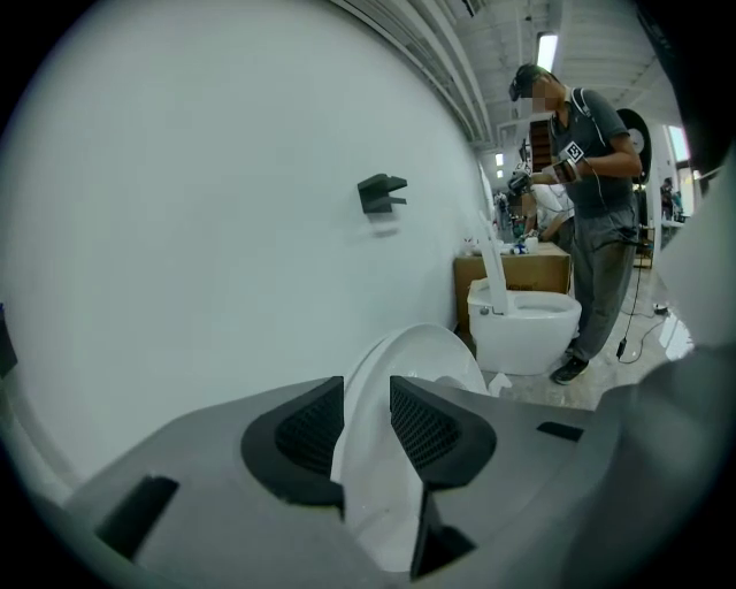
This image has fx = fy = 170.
What is the distance between the camera and the point at [340, 331], in cm? Number only.
47.3
In this picture, how far from the camera is the point at [462, 189], in cm? Number only.
159.1
Calculate the distance from the black bracket @ [382, 190] to the point at [340, 331]. I need it in cm. Number only.
47.7
How much farther into the scene does the black bracket @ [382, 190] lie than the point at [441, 413], in cm? Number only.
47.3
The point at [232, 269] is less than 45 cm from camera, true?
yep
Tell me how far it is between the point at [436, 227] and the point at [342, 221]. I need it in cm. Number only.
72.9
So how far away from us is the point at [397, 308] in this picture, in cm? Number only.
67.6
What's the range from the camera to the point at [436, 227], in cm? Number only.
97.1
